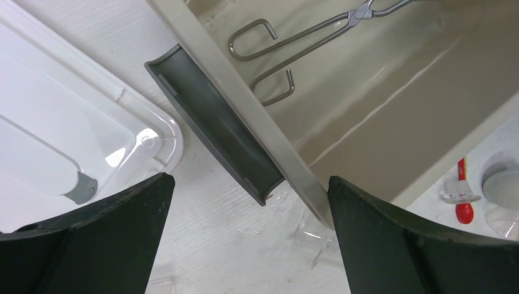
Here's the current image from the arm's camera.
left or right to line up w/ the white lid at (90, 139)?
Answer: left
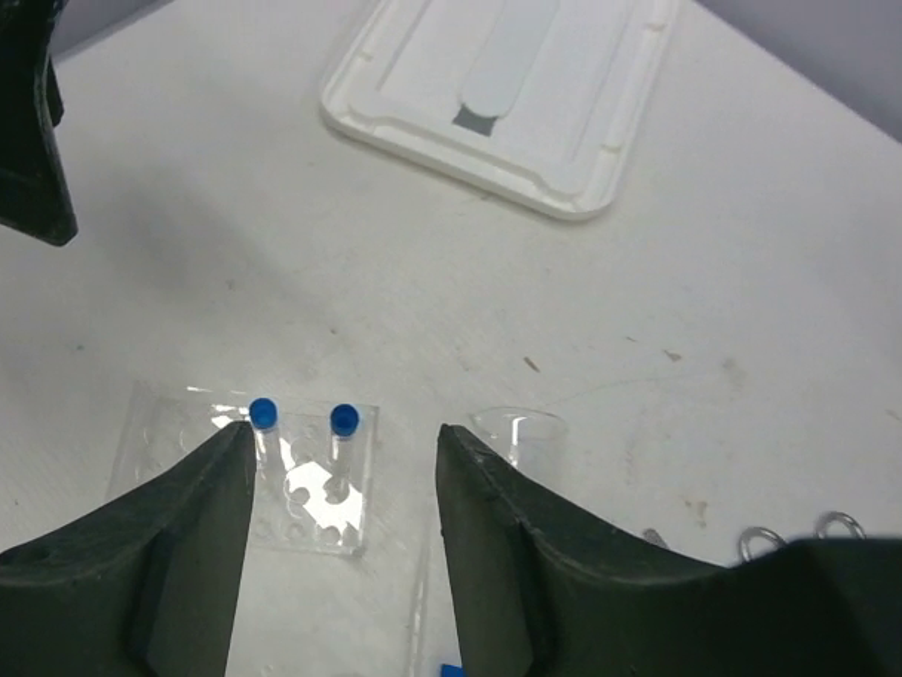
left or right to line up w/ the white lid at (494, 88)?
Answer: right
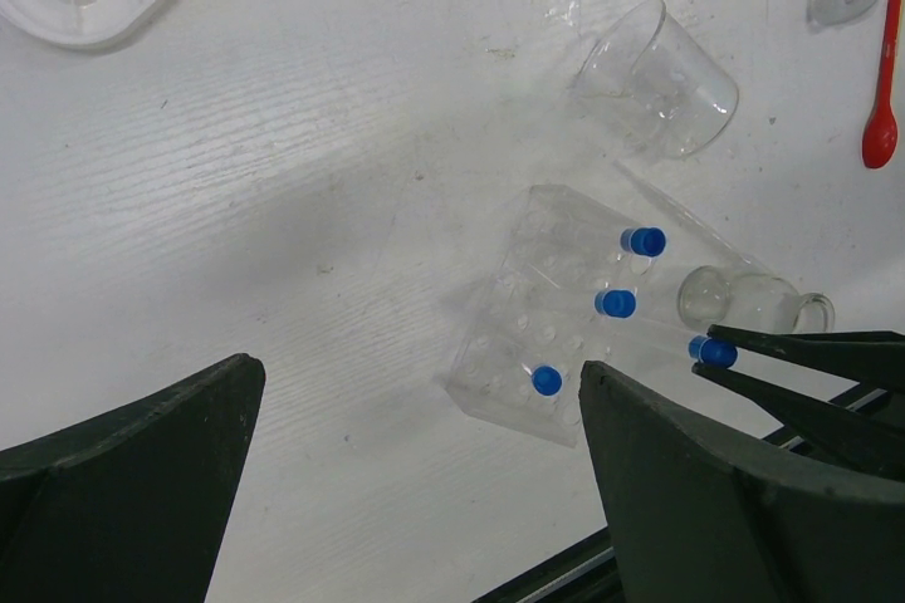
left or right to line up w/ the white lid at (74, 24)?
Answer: left
